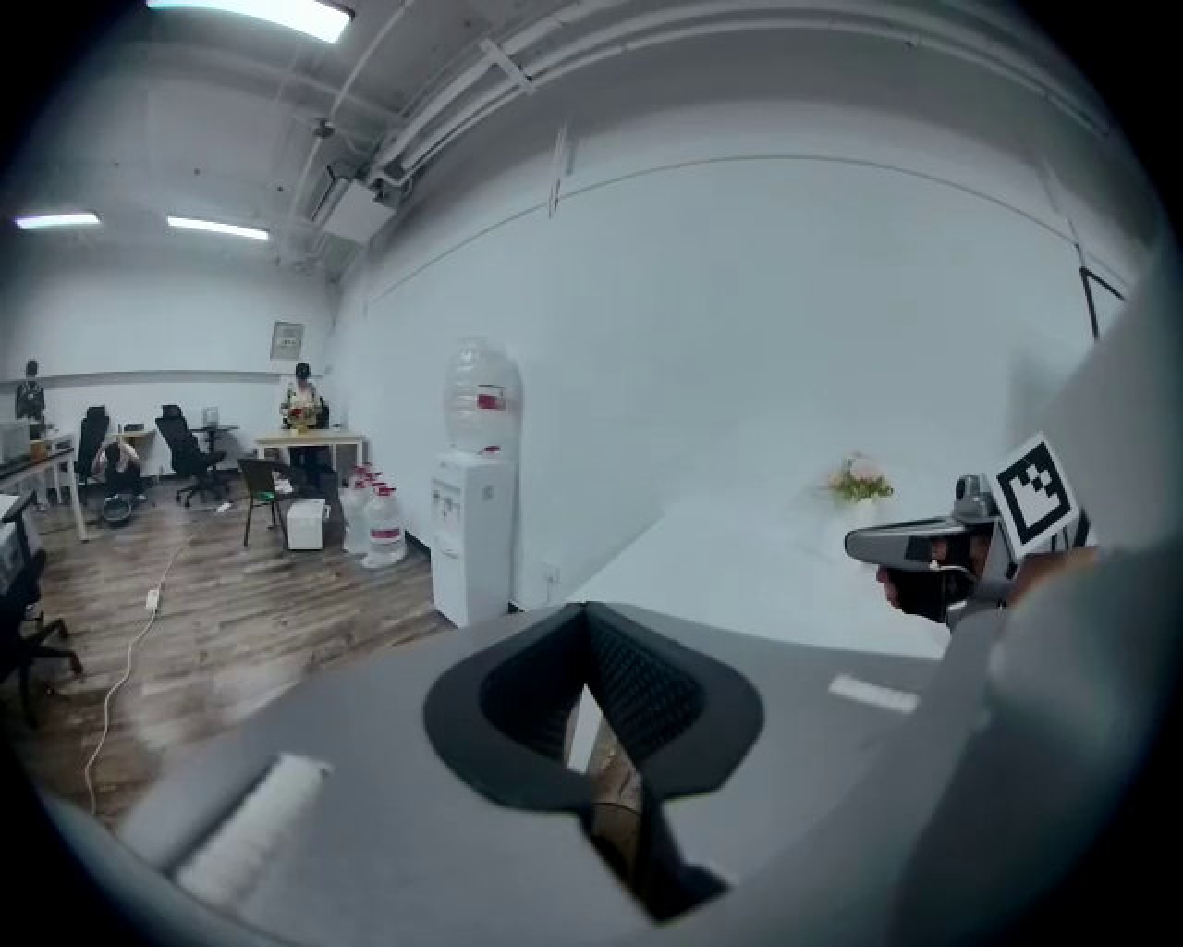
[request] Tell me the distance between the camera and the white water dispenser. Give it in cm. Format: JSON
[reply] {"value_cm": 107.9}
